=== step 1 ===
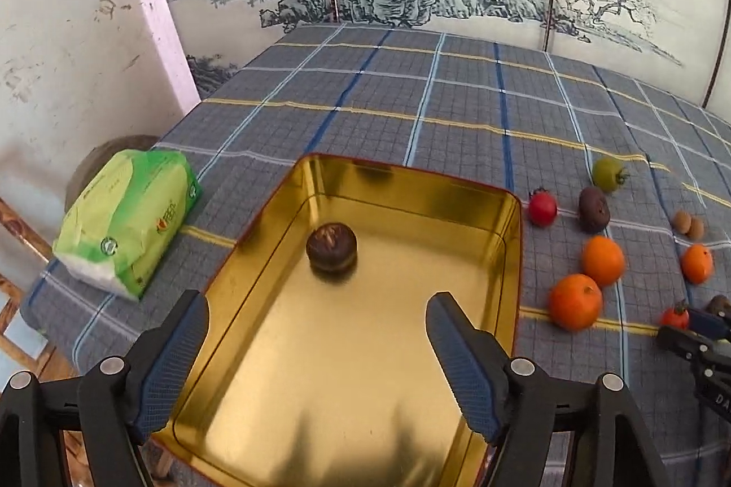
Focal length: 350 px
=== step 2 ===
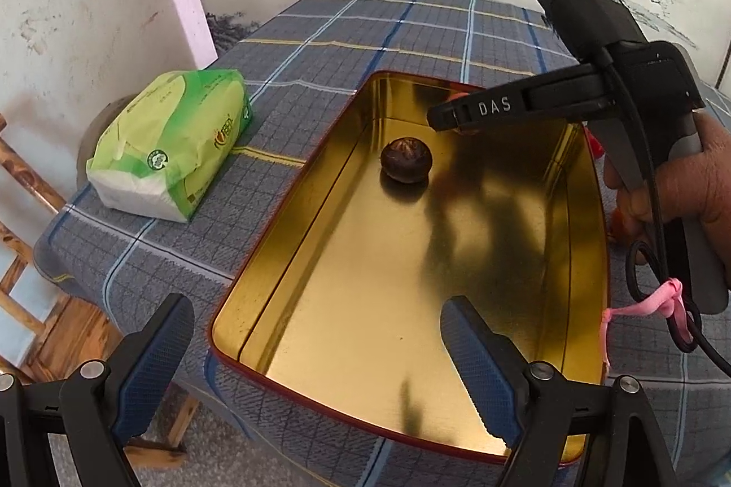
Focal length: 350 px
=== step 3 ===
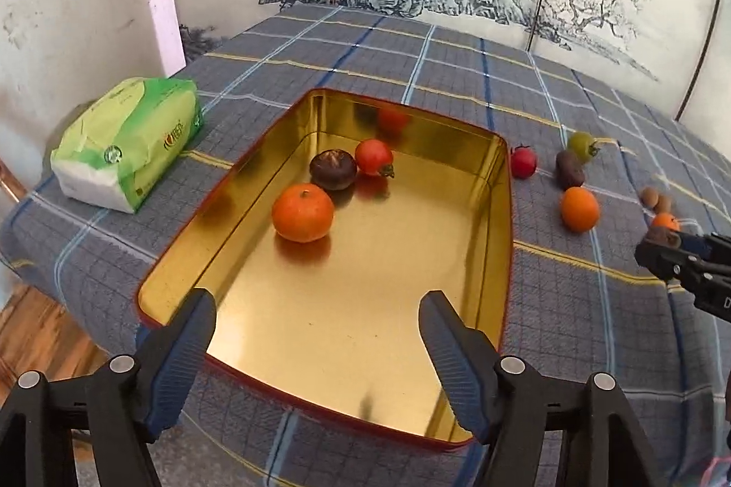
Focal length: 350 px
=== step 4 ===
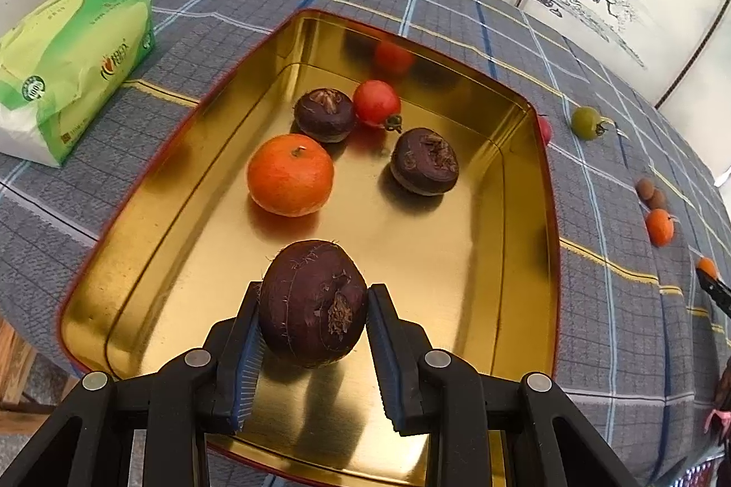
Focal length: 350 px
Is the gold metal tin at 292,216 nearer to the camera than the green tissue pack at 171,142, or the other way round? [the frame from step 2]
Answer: gold metal tin
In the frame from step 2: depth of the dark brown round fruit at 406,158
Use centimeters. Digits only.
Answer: 23.1
